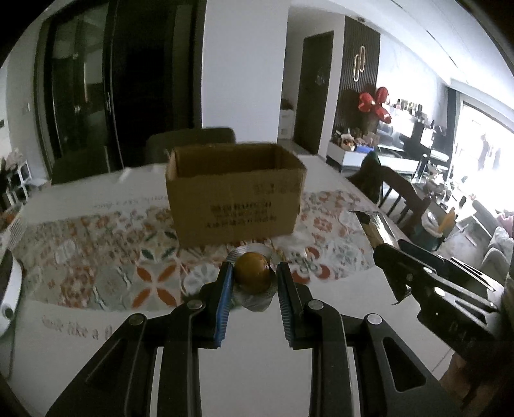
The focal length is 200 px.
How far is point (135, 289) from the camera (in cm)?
27.8
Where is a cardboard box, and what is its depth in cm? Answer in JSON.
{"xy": [229, 193], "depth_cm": 30.5}
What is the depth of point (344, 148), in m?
2.155
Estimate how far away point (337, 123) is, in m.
2.317
